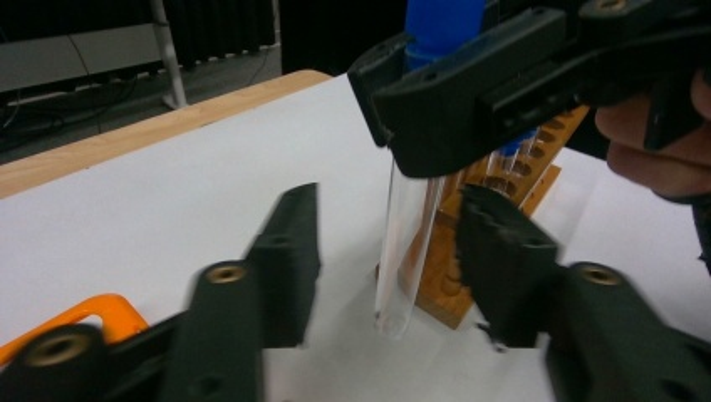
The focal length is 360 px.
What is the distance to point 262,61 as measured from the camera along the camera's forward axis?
91.45 inches

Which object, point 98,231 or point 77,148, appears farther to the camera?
point 77,148

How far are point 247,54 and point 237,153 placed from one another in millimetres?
2292

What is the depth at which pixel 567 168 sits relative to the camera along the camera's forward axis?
41.1 cm

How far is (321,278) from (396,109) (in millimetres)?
207

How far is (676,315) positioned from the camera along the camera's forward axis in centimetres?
26.3

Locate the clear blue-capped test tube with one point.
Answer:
(403, 252)

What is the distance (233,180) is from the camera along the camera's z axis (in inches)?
13.72

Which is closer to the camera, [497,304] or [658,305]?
[497,304]

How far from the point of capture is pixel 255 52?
7.978ft

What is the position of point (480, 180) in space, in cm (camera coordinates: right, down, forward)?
(7.9, -1.3, 22.7)

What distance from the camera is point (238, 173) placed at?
357 millimetres

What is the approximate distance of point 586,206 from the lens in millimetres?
358

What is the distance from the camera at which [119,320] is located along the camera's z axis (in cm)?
17.5

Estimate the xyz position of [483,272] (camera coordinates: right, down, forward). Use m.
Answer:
(0.030, 0.017, 0.084)

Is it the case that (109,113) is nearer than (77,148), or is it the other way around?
(77,148)

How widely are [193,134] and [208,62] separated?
211.0cm

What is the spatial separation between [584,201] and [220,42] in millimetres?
2317
